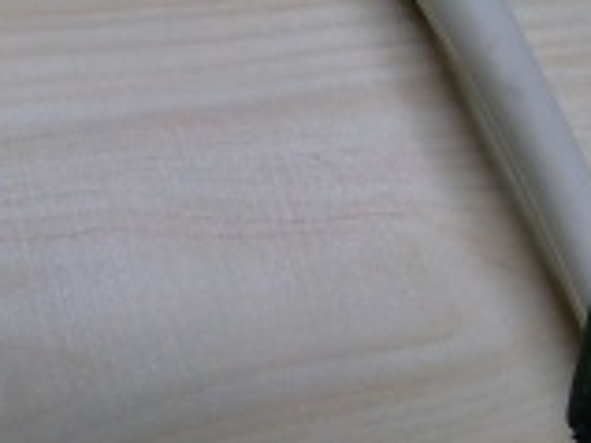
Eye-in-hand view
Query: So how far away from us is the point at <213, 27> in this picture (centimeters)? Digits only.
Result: 19.0
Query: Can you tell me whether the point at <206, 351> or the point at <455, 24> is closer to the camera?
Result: point at <206, 351>
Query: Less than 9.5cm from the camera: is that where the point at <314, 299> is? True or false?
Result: false
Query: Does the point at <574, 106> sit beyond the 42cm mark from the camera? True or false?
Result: false
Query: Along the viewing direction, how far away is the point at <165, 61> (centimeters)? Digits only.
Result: 18.4
